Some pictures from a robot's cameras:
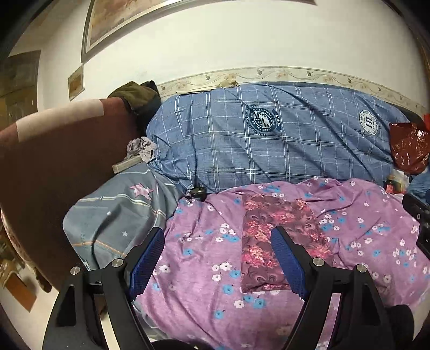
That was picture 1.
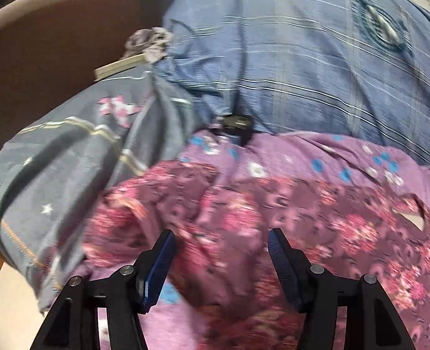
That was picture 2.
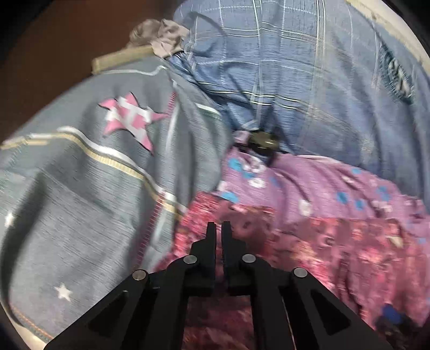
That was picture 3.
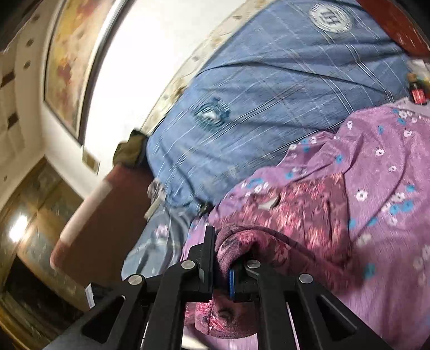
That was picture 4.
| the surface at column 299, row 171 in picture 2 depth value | 9.9 inches |
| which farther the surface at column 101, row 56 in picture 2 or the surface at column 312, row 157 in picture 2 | the surface at column 101, row 56 in picture 2 |
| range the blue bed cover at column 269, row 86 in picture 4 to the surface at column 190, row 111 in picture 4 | 12.5 inches |
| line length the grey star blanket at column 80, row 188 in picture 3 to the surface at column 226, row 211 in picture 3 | 7.2 inches |
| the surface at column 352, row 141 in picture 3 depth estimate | 10.4 inches |
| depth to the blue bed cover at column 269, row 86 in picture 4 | 17.1 inches |
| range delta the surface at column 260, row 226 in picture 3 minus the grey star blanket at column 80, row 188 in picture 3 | 2.9 inches |
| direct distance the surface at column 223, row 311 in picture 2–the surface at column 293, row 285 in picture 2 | 4.4 inches |
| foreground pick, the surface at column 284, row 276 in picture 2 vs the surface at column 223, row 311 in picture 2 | the surface at column 284, row 276 in picture 2 |
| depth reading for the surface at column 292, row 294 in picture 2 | 2.5 inches |
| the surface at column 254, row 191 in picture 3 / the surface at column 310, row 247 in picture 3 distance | 4.7 inches |
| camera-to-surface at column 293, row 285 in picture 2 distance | 2.5 inches |
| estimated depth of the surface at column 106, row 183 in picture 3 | 6.0 inches |
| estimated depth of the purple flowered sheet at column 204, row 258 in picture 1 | 15.5 inches |
